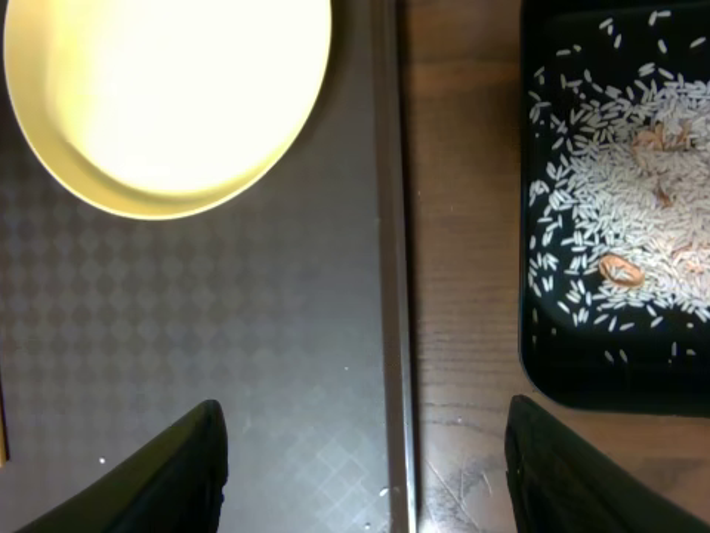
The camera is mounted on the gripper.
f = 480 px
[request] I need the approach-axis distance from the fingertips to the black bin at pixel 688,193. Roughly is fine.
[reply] 0.14 m forward.
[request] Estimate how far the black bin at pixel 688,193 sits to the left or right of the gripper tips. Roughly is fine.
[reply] Best guess: 0.15 m to the right.
